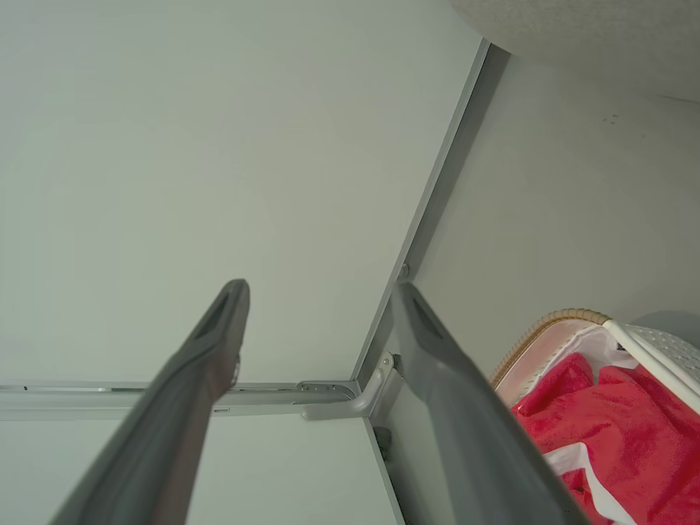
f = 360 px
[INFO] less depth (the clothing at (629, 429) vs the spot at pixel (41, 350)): The clothing at (629, 429)
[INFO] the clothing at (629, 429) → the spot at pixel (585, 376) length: 108 mm
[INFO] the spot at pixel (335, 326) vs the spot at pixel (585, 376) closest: The spot at pixel (585, 376)
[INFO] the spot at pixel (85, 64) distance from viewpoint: 493 mm
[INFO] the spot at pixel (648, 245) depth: 458 mm
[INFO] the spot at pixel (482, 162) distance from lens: 737 mm
